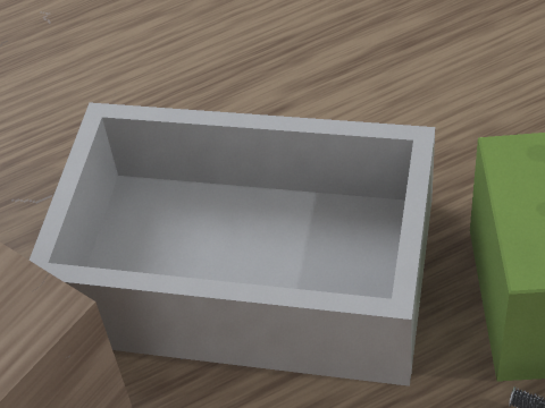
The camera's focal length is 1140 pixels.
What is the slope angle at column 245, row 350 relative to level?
About 90 deg
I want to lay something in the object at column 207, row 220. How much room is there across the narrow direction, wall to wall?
About 4.8 cm
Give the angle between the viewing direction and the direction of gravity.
About 40 deg
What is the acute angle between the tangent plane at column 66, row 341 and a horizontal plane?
About 89 deg
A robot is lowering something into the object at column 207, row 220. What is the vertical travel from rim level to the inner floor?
About 2.4 cm
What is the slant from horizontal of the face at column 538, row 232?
About 0 deg
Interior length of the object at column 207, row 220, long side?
About 8.2 cm
